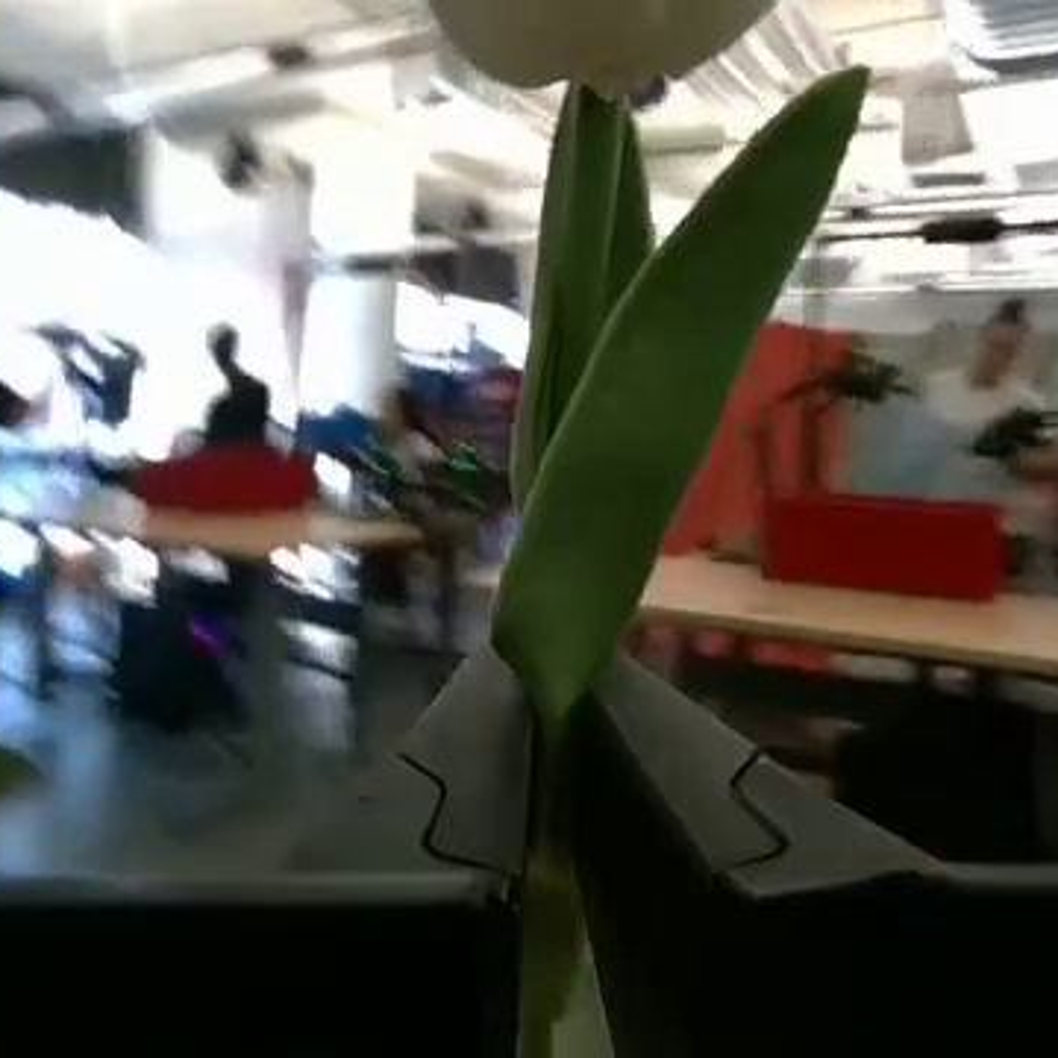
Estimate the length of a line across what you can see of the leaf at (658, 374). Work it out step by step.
True size ≈ 1.3 cm
Edges: (597, 346), (722, 404)
Size in the image = √((722 − 597)² + (404 − 346)²) = 138 px
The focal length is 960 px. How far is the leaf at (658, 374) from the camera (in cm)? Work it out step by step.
Depth = focal length × true size ÷ size in the image = 960 × 1.3 ÷ 138 = 9.0 cm
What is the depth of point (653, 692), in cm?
8.8
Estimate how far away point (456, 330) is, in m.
4.466
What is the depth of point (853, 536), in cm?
220.8
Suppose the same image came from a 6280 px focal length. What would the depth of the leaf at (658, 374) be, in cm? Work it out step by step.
Depth = focal length × true size ÷ size in the image = 6280 × 1.3 ÷ 138 = 59.2 cm
